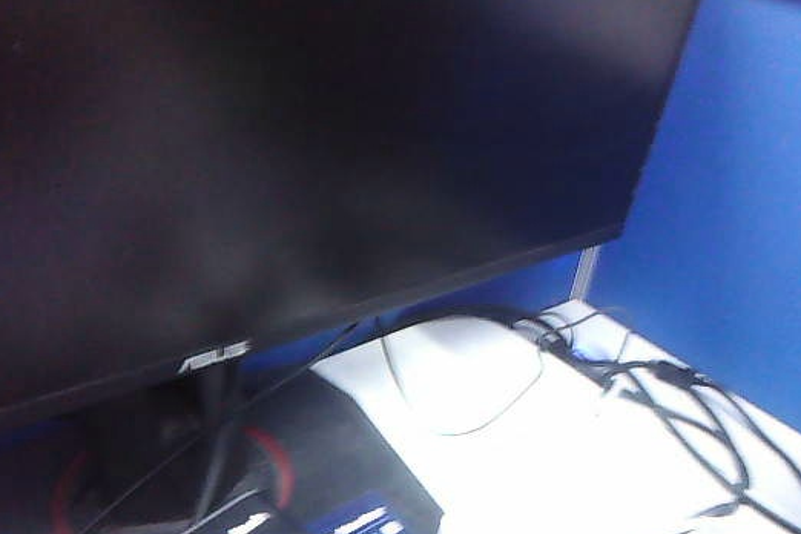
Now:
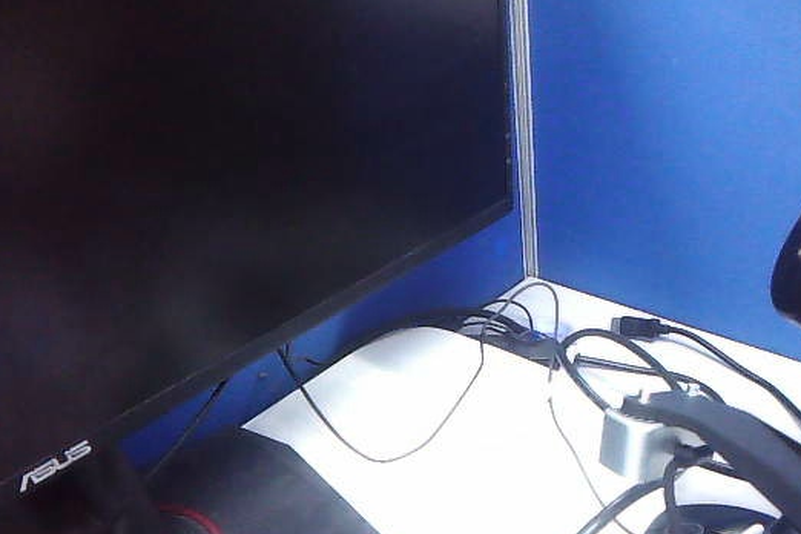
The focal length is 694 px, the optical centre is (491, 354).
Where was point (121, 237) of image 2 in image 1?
[345, 168]
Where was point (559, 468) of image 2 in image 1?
[605, 483]
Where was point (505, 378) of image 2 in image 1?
[561, 387]
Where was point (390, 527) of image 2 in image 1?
[448, 496]
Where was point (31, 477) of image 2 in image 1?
[190, 363]
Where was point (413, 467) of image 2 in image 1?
[469, 447]
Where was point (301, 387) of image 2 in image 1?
[368, 344]
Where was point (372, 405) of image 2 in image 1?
[433, 379]
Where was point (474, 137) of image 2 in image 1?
[620, 162]
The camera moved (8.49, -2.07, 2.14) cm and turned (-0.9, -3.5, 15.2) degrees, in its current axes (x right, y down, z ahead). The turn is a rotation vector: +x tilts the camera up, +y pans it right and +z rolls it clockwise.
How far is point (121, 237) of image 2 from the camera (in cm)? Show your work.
In image 1: (345, 168)
Lens distortion: small
With the camera's turn undone = (345, 168) rotated by (0.9, 3.5, -15.2) degrees = (343, 198)
Shift in x = 343 - 121 = 222 px
Pixels from centre = 343 - 491 = -148 px
Depth = (focal length × move right - pixels from centre × move ahead) / shift = (694 × 8.49 - (-148) × 2.14) / 222 = (5892.06 - (-316.72)) / 222 = 6208.78 / 222 = 28.0 cm
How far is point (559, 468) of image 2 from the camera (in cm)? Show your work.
In image 1: (605, 483)
Lens distortion: small
With the camera's turn undone = (605, 483) rotated by (0.9, 3.5, -15.2) degrees = (677, 433)
Shift in x = 677 - 559 = 118 px
Pixels from centre = 677 - 491 = 186 px
Depth = (focal length × move right - pixels from centre × move ahead) / shift = (694 × 8.49 - 186 × 2.14) / 118 = (5892.06 - 398.04) / 118 = 5494.02 / 118 = 46.6 cm
